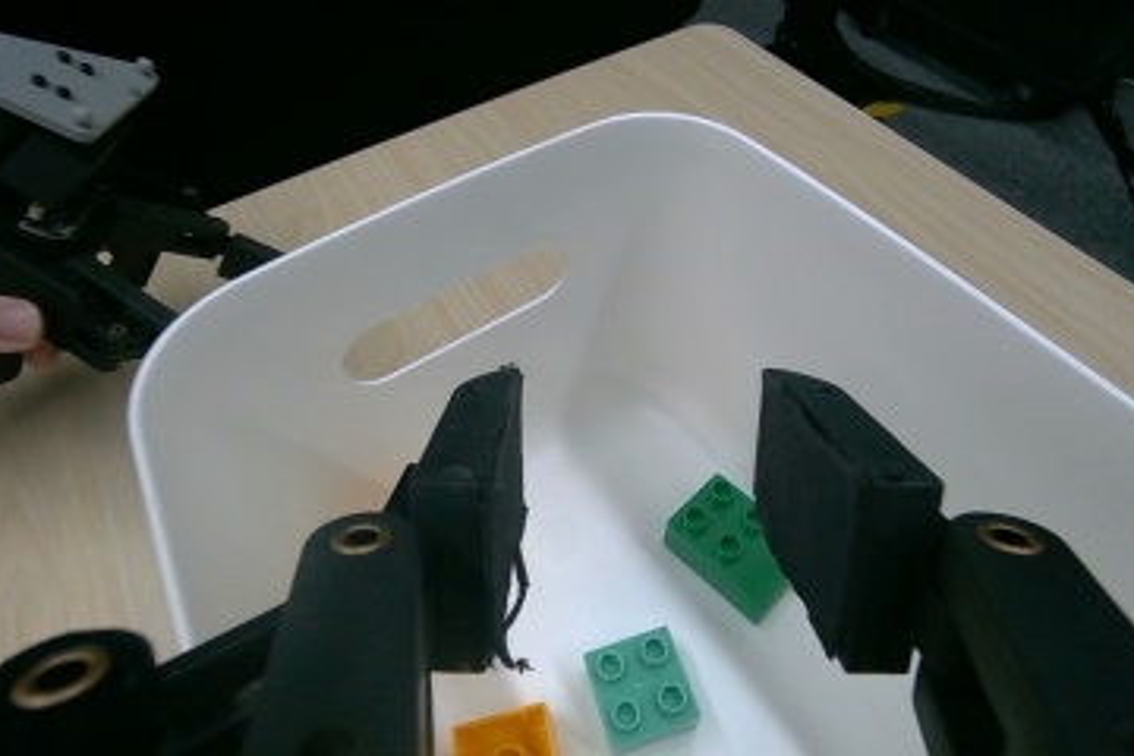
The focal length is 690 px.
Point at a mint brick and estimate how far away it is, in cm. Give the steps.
Pixel: (641, 678)
Endpoints: (600, 704), (684, 676)
Span in the image = √((684 - 600)² + (704 - 676)²) = 89 px
Physical span ≈ 3.0 cm
Distance = focal length · physical span / span in the image = 690 · 3.0 / 89 = 23.3 cm
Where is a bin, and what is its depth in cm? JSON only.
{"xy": [861, 250], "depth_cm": 18.4}
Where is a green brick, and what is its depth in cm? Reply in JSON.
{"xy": [726, 546], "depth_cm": 25.6}
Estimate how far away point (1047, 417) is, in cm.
16.1
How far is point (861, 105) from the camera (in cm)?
151.4
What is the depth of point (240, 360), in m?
0.186
